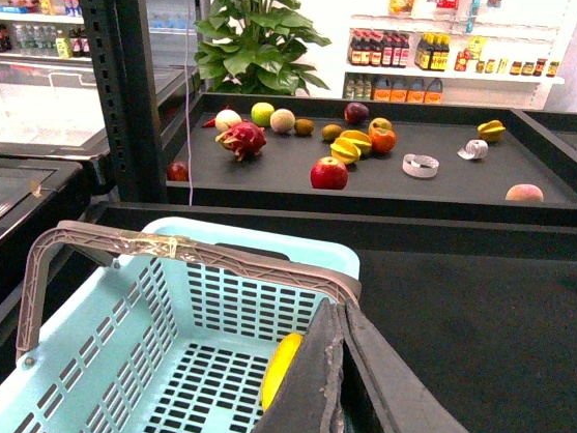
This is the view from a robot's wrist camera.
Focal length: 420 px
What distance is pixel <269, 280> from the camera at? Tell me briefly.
In camera coordinates, pixel <269, 280> has a depth of 0.32 m.
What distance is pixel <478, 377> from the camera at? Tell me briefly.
In camera coordinates, pixel <478, 377> has a depth of 0.61 m.
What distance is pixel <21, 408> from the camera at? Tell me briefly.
In camera coordinates, pixel <21, 408> has a depth of 0.35 m.
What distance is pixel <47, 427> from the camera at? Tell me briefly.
In camera coordinates, pixel <47, 427> has a depth of 0.38 m.
